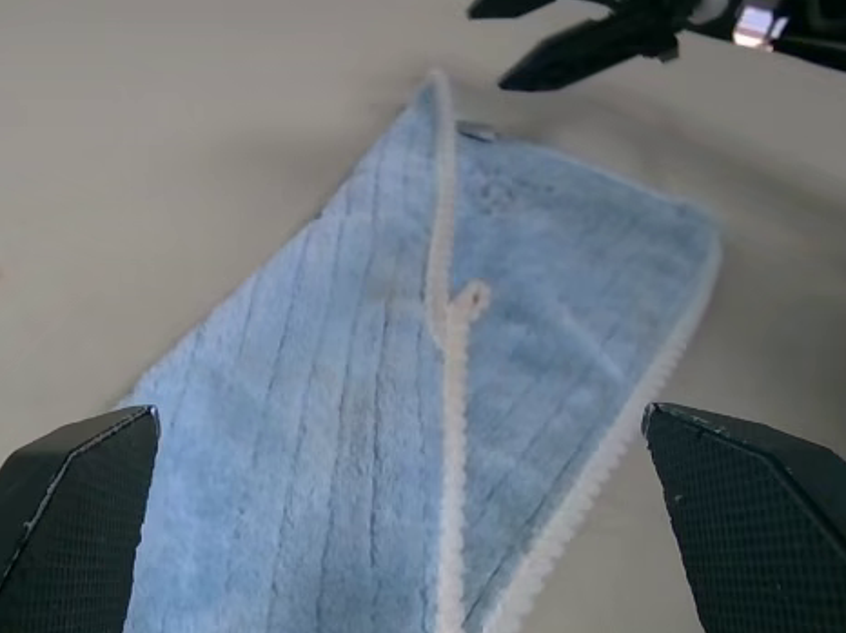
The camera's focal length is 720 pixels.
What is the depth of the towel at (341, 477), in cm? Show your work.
Physical size ≈ 12.5 cm
Endpoints: (142, 379), (544, 577)
Apparent size = √((544 - 142)² + (577 - 379)²) = 448 px
Depth = focal length × physical size / apparent size = 720 × 12.5 / 448 = 20.1 cm
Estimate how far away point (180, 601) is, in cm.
16.0
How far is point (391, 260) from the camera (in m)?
0.272
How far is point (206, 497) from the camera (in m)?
0.180
